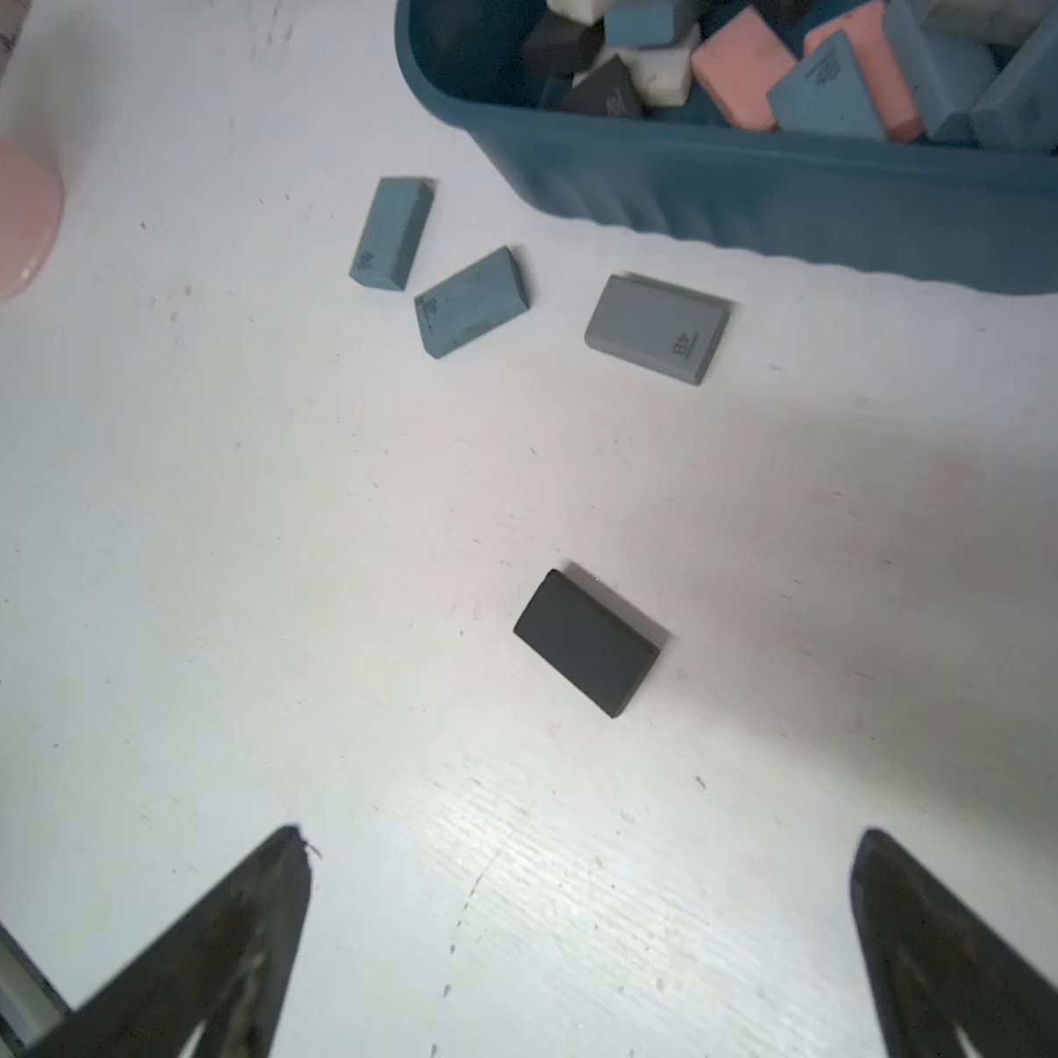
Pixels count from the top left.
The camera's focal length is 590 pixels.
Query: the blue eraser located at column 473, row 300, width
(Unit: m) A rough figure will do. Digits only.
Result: 0.03
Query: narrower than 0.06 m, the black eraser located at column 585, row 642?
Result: Yep.
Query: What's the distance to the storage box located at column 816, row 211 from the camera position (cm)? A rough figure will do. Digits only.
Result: 16
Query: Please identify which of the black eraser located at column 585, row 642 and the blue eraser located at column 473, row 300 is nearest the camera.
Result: black eraser
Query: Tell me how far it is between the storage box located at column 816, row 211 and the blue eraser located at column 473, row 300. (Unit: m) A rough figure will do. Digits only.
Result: 0.13
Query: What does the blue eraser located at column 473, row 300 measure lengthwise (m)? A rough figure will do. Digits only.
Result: 0.05
